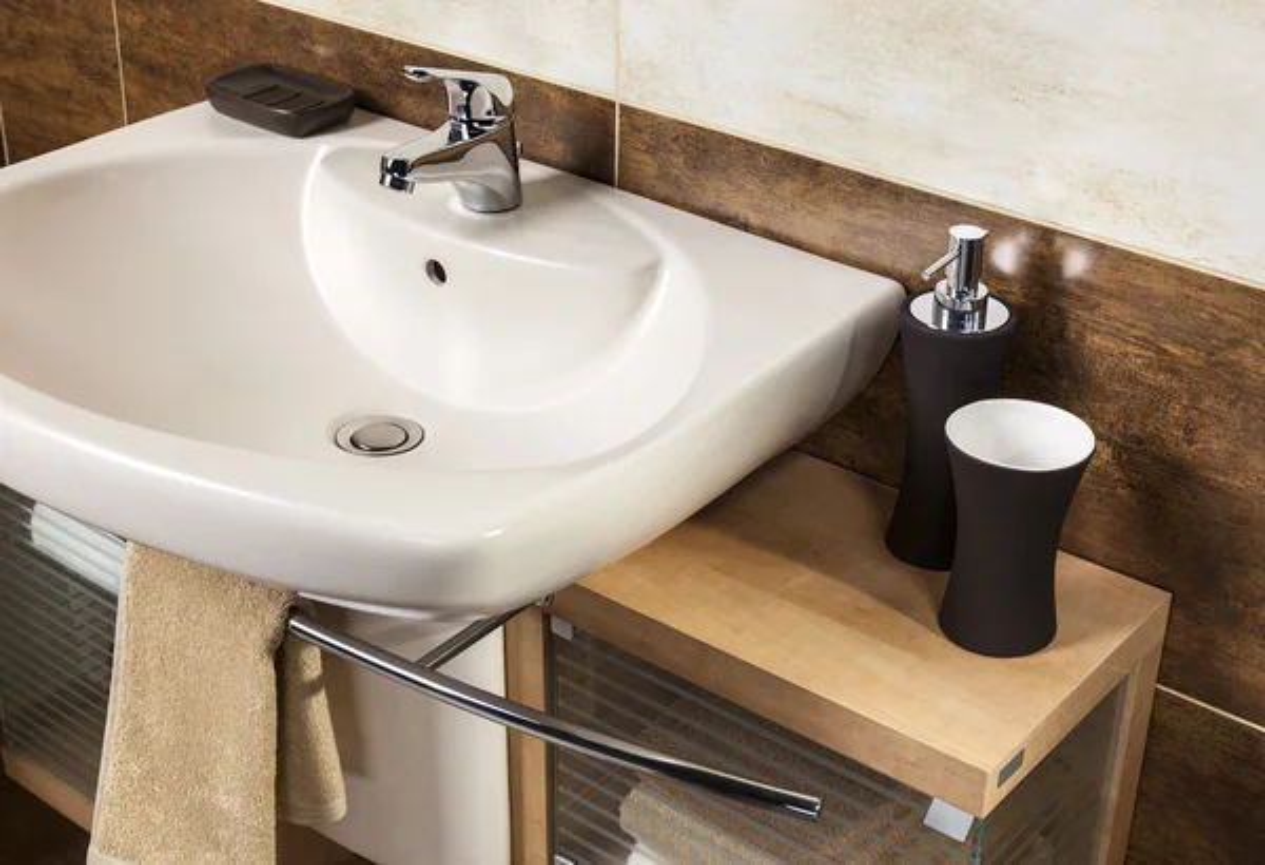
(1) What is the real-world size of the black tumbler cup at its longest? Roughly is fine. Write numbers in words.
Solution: Fourteen centimetres.
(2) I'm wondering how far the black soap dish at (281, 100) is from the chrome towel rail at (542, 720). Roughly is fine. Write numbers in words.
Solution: Fifty-four centimetres.
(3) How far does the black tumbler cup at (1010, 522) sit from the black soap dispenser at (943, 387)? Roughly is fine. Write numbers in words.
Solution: Ten centimetres.
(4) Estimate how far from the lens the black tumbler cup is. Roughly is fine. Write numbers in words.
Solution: One hundred thirty-nine centimetres.
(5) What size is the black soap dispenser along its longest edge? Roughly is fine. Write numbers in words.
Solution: Nineteen centimetres.
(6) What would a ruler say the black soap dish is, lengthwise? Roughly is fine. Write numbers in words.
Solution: Ten centimetres.
